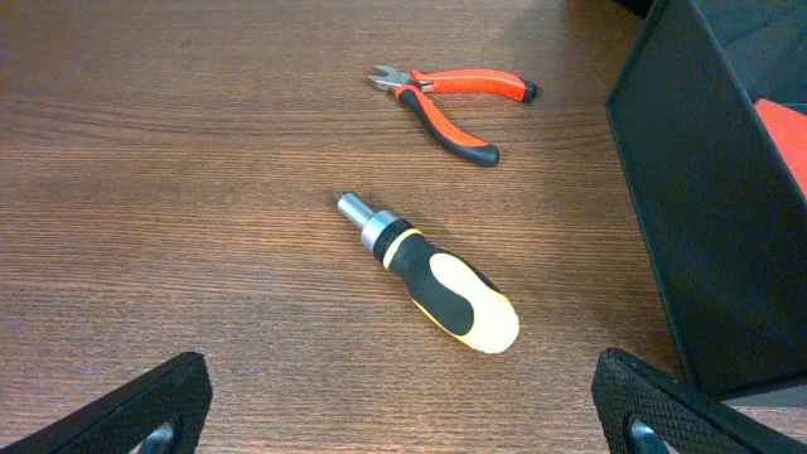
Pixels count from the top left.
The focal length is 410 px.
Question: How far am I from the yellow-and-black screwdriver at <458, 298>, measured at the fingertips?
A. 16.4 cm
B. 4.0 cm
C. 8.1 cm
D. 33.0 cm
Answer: C

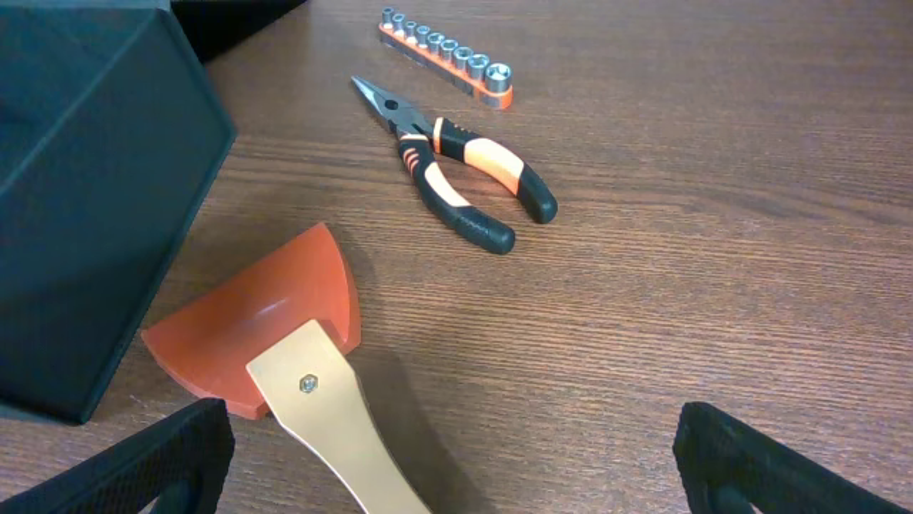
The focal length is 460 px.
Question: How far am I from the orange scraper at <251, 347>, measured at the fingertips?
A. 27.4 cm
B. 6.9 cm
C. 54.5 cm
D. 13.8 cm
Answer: D

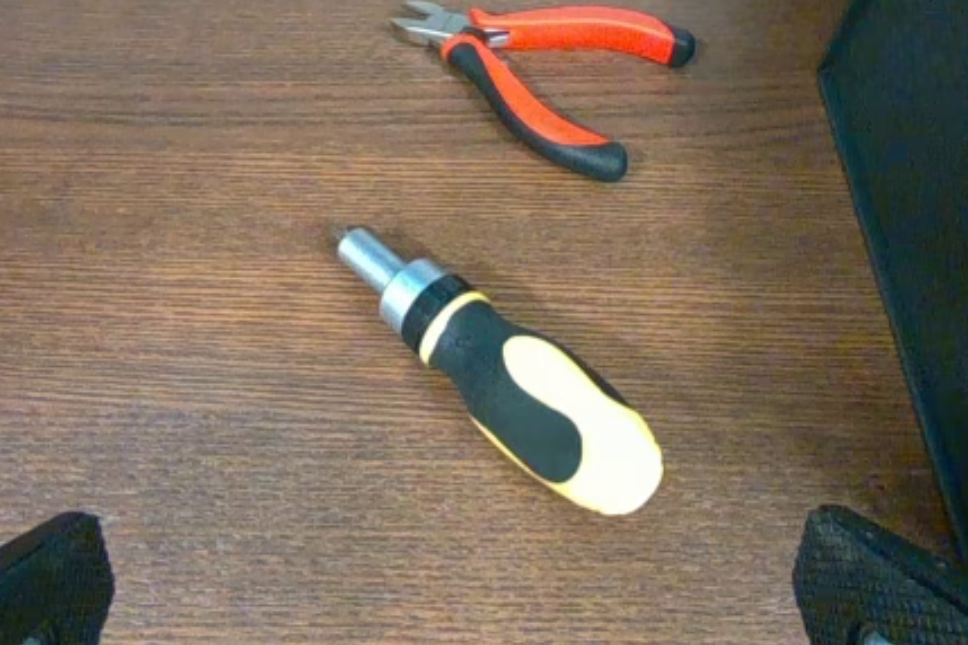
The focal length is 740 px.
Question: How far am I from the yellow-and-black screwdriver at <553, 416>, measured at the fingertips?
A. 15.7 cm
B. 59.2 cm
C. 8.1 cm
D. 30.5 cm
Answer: C

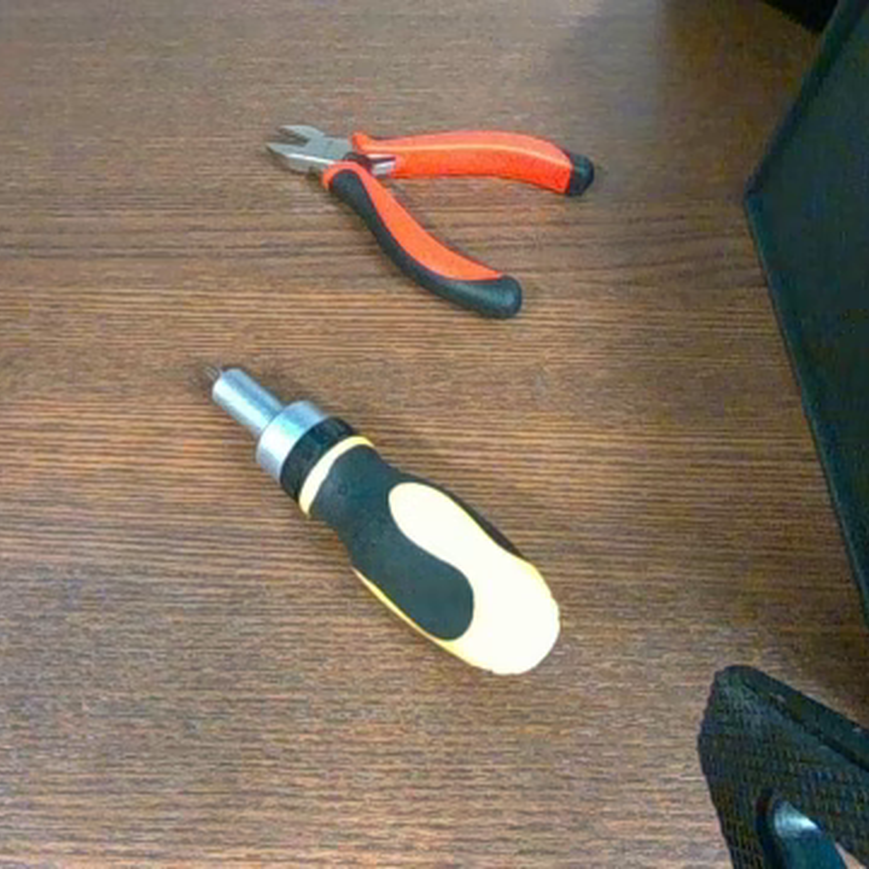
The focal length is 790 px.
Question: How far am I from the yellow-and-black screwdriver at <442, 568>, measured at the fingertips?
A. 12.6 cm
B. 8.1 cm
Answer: B

